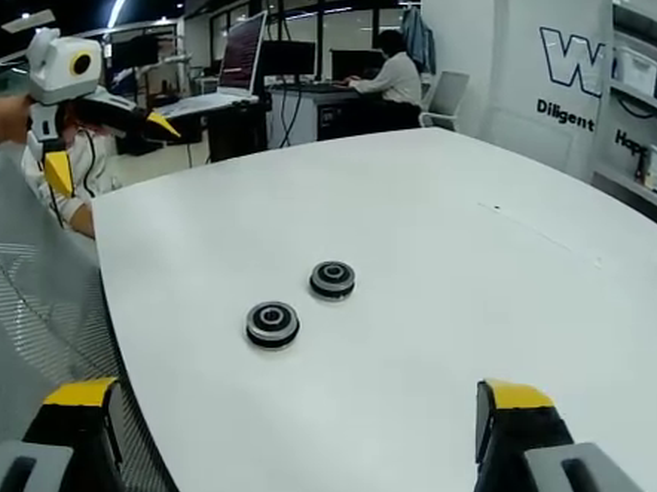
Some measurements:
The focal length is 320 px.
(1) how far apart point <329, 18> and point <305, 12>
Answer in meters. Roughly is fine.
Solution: Close to 0.45 meters.
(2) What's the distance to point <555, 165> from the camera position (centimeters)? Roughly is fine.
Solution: 99 centimeters, roughly.
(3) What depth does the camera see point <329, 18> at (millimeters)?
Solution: Approximately 3419 millimeters.
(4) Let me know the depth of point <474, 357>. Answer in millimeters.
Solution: About 244 millimeters.
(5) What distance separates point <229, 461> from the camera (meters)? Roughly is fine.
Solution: The depth is 0.16 meters.
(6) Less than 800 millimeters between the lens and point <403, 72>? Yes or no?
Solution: no
